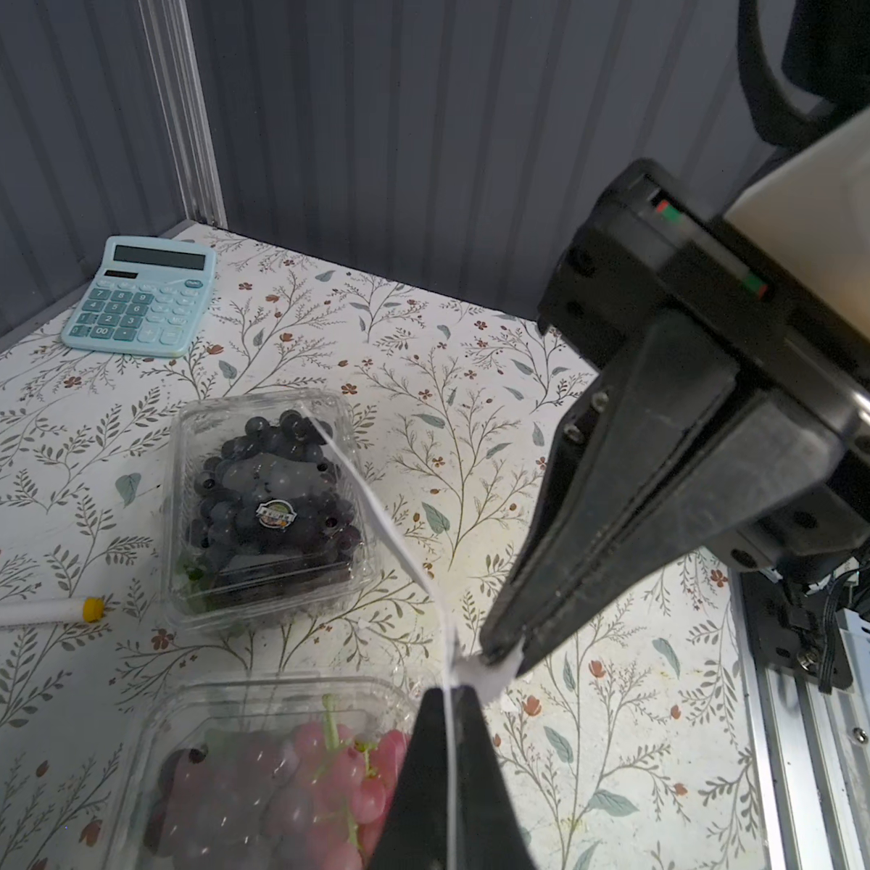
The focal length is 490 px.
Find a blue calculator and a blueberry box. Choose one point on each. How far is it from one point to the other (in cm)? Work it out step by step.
Blue calculator: pixel (143, 306), depth ≈ 51.6 cm
Blueberry box: pixel (269, 548), depth ≈ 31.0 cm
Offset in the image plane ≈ 28.4 cm
Depth offset = 51.6 - 31.0 = 20.6 cm
Straight-line distance = √(offset in the image plane² + depth offset²) = √(28.4² + 20.6²) = 35.1 cm
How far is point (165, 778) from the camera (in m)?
0.235
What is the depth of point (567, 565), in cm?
10.2
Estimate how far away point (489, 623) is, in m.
0.113
